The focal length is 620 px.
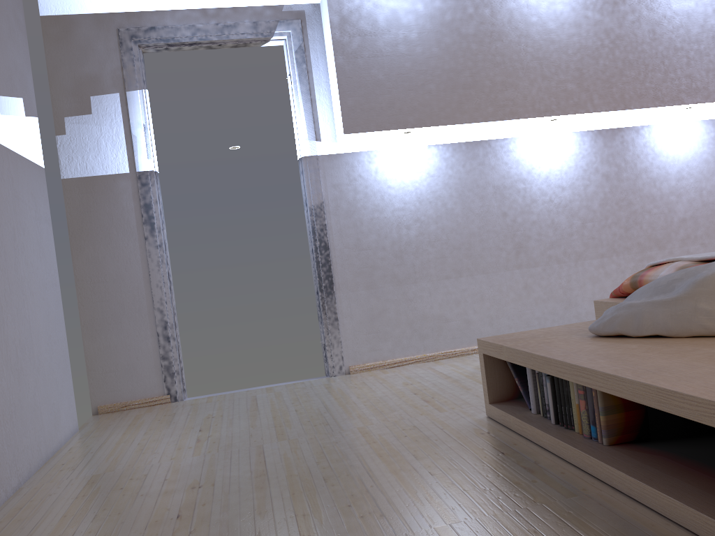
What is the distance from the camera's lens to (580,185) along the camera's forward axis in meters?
3.97

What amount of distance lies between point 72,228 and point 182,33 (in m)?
1.25

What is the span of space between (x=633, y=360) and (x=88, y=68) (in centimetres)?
315

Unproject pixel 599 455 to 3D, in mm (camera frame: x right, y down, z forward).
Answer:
(657, 509, 1681)

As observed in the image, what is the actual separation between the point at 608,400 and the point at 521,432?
0.43 metres

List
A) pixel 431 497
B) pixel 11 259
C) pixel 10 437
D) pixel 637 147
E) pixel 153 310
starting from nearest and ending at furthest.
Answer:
pixel 431 497 → pixel 10 437 → pixel 11 259 → pixel 153 310 → pixel 637 147

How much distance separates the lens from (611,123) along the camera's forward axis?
13.2ft

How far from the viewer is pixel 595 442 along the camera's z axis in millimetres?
1785

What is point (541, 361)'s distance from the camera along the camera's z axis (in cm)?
190

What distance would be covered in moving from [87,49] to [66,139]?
51 centimetres

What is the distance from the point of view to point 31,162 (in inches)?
113

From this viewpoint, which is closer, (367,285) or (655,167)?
(367,285)

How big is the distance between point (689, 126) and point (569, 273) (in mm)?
1311

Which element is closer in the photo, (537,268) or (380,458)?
(380,458)

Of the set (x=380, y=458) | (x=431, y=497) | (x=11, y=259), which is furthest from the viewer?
(x=11, y=259)

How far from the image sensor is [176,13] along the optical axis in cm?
352

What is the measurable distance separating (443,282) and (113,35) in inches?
92.9

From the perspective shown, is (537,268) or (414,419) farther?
(537,268)

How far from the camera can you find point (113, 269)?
11.3 feet

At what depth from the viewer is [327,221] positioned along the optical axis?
3.66 m

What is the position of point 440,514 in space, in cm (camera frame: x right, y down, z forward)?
(21, 62, 156)

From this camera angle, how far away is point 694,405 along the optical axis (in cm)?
126

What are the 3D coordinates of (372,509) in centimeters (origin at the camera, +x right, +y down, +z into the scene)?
(4, 64, 165)
